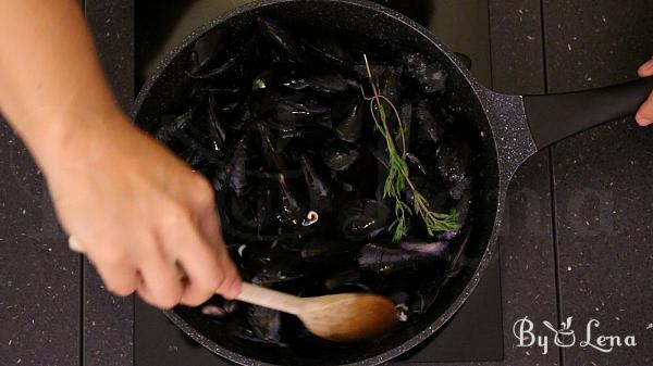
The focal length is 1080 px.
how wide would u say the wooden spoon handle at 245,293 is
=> 0.5 inches
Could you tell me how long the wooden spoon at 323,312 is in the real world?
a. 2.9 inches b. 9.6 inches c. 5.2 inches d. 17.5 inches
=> b
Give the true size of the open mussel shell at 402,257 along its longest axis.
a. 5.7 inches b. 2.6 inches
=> b
